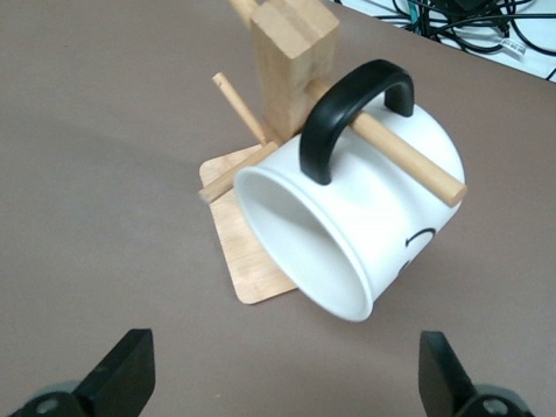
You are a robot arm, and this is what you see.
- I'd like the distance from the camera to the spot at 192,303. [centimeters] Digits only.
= 47.8
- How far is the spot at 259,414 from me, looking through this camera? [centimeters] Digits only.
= 45.3
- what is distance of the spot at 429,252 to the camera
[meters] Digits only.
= 0.482
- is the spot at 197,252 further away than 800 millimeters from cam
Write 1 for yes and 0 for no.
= 0
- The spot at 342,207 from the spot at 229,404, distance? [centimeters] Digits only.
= 33.7
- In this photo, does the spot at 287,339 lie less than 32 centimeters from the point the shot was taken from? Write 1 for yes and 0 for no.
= 0
